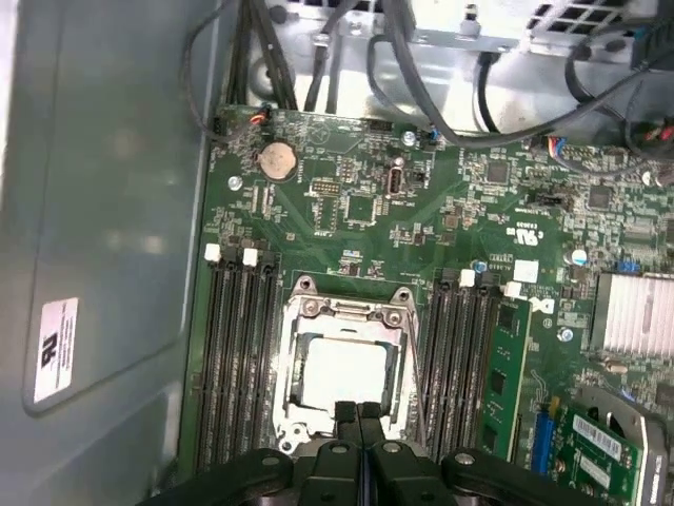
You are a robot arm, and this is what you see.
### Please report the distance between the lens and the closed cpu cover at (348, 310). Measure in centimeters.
The camera is 23.0 cm from the closed cpu cover at (348, 310).

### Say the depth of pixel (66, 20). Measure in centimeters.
Its depth is about 11.2 cm.

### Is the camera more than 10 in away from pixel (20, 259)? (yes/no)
No.

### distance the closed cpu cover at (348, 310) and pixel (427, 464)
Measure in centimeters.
I get 12.2 cm.

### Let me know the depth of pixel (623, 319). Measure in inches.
The depth is 8.7 in.

